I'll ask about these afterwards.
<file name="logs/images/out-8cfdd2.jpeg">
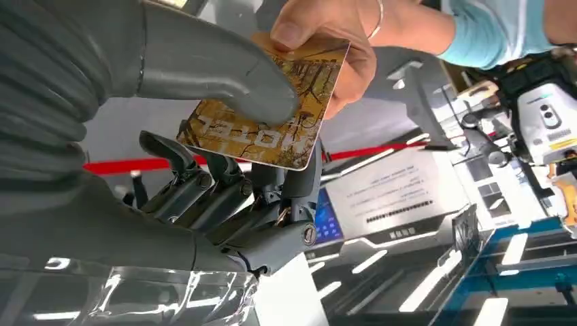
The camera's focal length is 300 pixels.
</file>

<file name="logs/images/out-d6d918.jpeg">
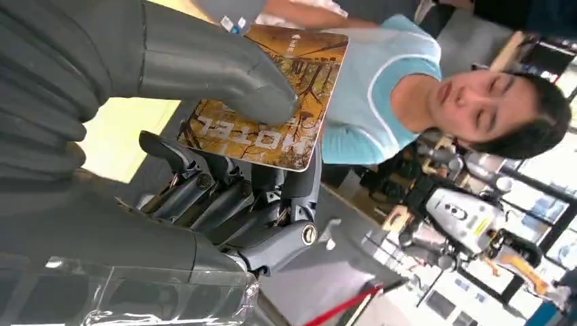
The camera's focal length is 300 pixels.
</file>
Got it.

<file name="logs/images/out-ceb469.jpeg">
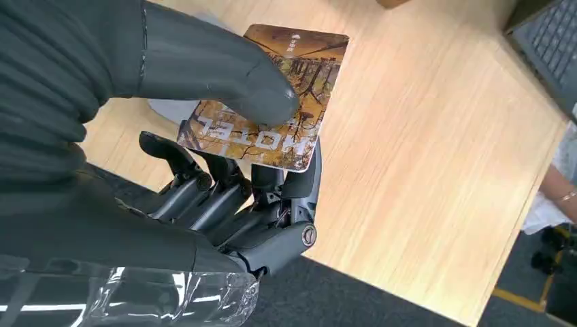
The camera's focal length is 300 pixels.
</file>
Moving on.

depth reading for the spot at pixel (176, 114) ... 0.25 m
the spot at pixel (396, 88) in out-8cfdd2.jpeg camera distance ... 3.68 m
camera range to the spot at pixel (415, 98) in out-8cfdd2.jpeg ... 3.05 m
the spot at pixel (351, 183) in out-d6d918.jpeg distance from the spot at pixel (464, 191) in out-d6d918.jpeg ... 1.27 m
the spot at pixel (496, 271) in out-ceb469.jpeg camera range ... 0.44 m
